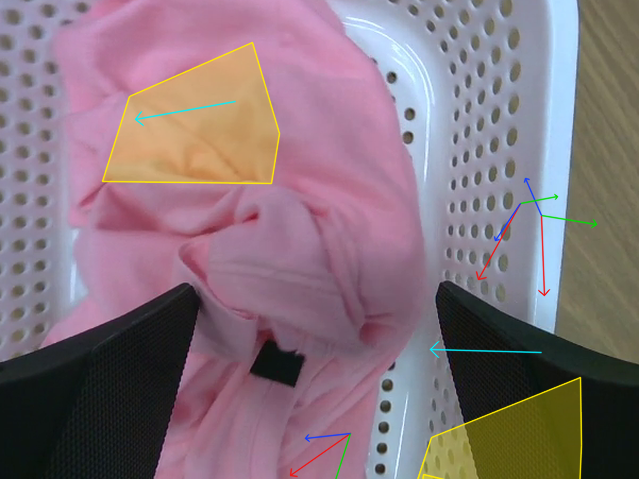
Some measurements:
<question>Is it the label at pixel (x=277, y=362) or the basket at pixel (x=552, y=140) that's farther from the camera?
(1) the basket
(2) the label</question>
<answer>(2) the label</answer>
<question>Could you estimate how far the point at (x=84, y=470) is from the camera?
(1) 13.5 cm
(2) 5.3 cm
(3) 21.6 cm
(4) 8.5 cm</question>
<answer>(4) 8.5 cm</answer>
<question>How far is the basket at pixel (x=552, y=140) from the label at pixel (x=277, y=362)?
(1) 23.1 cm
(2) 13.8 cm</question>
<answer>(2) 13.8 cm</answer>
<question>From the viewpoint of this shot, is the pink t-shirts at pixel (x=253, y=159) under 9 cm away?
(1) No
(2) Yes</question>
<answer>(1) No</answer>
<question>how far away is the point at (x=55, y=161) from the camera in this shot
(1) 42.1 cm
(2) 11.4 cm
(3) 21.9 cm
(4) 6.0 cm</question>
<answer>(3) 21.9 cm</answer>
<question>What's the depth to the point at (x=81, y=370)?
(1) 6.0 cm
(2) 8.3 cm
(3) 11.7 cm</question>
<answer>(2) 8.3 cm</answer>
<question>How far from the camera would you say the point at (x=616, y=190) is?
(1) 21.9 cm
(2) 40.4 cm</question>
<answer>(1) 21.9 cm</answer>
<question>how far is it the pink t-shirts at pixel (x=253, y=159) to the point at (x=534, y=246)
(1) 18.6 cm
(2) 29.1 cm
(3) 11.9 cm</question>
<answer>(3) 11.9 cm</answer>
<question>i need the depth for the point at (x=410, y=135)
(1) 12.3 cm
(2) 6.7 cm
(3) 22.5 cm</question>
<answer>(3) 22.5 cm</answer>
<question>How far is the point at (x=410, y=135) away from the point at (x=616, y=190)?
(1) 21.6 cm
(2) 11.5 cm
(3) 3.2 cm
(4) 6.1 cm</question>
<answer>(2) 11.5 cm</answer>
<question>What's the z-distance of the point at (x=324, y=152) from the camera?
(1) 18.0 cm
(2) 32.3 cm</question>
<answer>(1) 18.0 cm</answer>
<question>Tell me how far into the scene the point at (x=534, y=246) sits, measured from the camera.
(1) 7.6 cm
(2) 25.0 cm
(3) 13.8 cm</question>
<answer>(3) 13.8 cm</answer>
